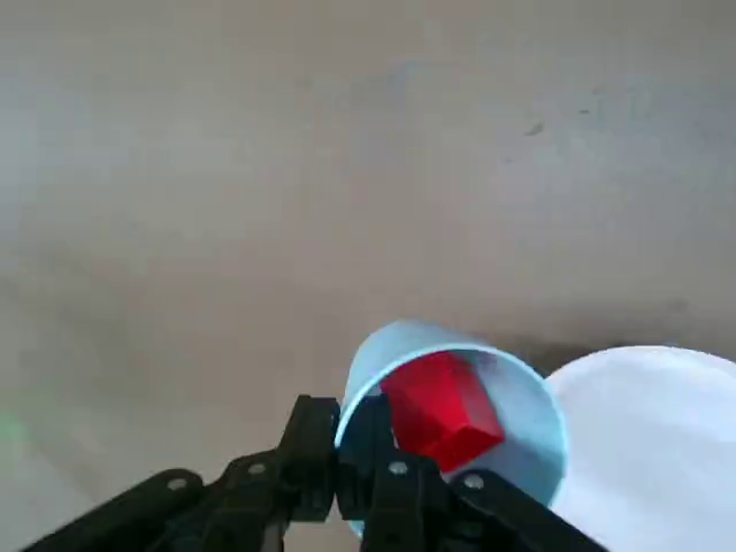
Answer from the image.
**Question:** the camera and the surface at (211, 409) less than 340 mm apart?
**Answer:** no

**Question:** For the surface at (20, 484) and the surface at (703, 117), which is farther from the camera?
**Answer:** surface at (20, 484)

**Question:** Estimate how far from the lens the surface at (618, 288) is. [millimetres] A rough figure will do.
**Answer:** 288

